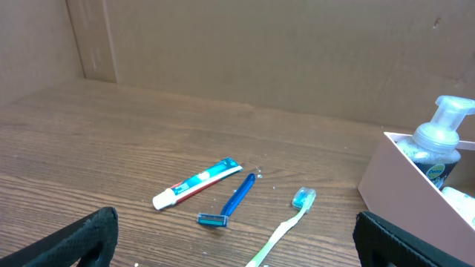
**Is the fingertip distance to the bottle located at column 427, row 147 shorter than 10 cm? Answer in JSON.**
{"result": false}

